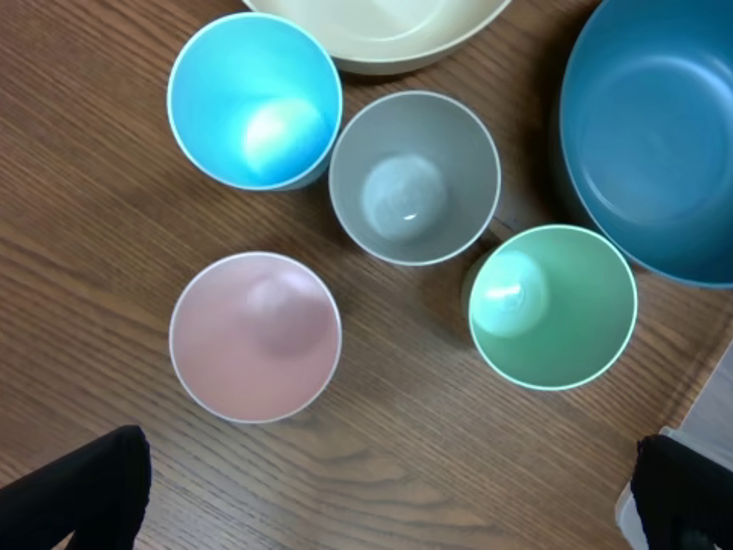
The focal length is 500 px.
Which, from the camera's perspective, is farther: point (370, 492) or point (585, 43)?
point (370, 492)

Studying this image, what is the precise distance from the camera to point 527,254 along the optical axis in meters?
0.29

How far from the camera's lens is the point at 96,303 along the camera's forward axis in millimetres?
311

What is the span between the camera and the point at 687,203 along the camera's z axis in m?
0.30

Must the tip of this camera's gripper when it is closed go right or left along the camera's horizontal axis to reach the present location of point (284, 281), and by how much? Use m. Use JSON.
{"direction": "left", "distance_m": 0.053}

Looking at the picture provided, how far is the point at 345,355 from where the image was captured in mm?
308

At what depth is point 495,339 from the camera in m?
0.29

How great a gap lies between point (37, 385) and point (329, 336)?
0.630ft

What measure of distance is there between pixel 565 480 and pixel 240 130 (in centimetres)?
29.5

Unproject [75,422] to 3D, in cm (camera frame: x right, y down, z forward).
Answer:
(-17.8, 9.1, 31.4)

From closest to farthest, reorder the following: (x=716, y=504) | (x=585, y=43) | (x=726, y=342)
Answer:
(x=716, y=504) < (x=585, y=43) < (x=726, y=342)

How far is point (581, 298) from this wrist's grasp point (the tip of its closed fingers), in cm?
20.8

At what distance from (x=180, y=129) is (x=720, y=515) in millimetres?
224

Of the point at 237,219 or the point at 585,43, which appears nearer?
the point at 585,43

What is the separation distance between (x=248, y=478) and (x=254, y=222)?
0.16 meters

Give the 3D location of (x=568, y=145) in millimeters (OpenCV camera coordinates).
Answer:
(122, -78, 291)

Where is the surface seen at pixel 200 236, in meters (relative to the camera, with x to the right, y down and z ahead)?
(-0.100, -0.024, 0.307)

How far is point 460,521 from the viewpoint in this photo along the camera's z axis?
0.31 metres

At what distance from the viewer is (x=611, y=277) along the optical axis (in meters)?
0.23

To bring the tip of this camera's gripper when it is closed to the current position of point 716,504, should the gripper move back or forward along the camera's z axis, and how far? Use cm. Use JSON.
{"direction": "back", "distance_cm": 2.6}

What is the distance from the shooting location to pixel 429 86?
301 mm

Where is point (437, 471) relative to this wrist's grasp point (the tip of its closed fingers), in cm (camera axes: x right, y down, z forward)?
(4.0, 9.0, 21.4)

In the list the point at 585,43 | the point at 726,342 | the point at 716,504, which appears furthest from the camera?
the point at 726,342

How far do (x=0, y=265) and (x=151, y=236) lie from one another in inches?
3.65

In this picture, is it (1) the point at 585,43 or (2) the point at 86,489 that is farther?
(1) the point at 585,43

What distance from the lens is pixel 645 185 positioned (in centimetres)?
29.8

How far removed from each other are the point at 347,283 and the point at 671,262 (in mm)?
189
